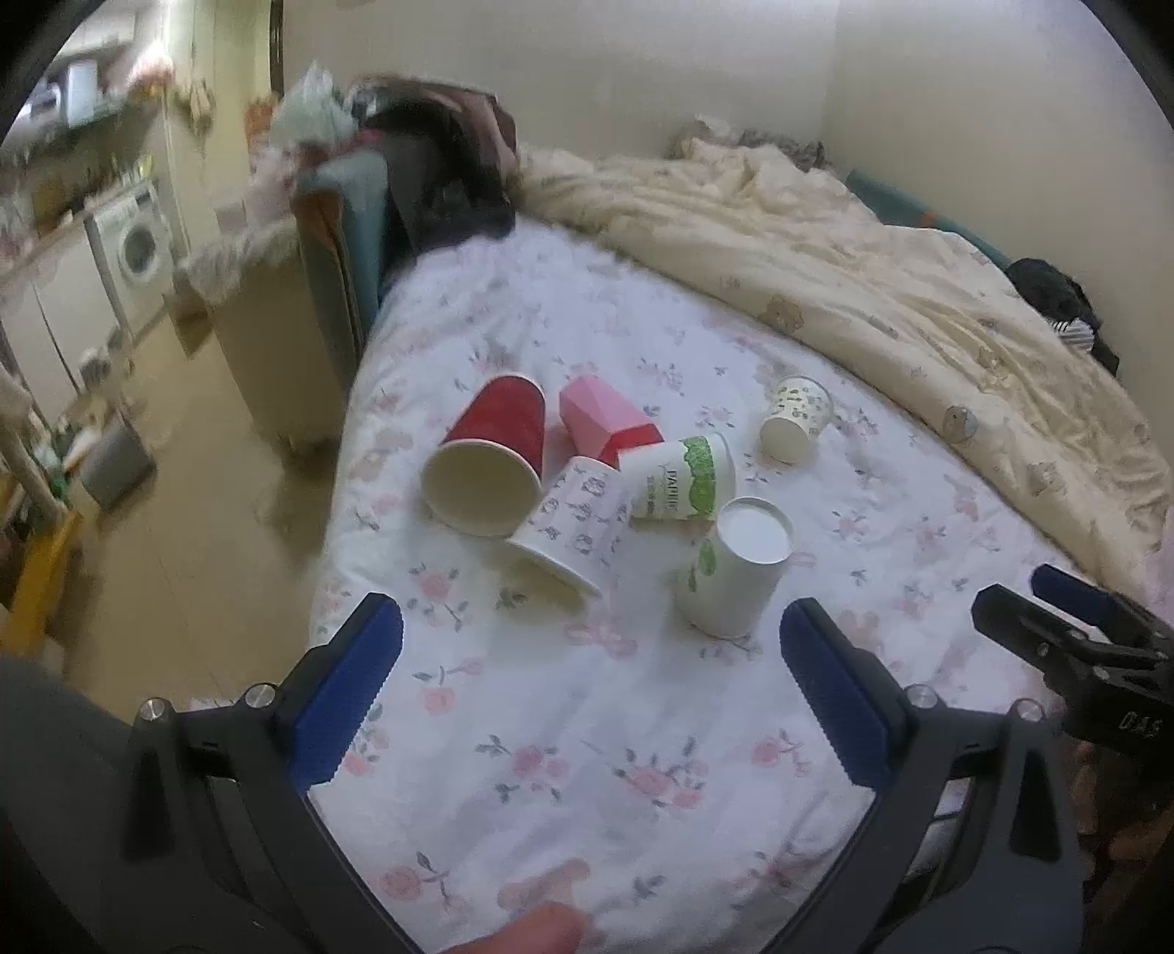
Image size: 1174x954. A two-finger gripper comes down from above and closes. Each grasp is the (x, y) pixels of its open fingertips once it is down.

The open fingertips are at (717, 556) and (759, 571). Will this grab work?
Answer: No

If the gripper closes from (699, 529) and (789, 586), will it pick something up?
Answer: Yes

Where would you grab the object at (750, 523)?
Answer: [[691, 532], [790, 591]]

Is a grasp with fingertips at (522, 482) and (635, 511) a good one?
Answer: No

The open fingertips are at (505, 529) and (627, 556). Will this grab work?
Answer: Yes

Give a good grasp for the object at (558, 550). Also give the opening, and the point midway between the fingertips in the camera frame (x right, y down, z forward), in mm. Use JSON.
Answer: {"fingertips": [[503, 524], [638, 514]], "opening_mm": 90, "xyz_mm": [-12, 31, 293]}

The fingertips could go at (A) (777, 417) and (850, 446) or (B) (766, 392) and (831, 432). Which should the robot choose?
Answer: B

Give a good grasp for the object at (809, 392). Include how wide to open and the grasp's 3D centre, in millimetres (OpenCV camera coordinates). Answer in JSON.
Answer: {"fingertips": [[760, 401], [831, 437]], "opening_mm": 83, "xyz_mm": [209, -53, 423]}

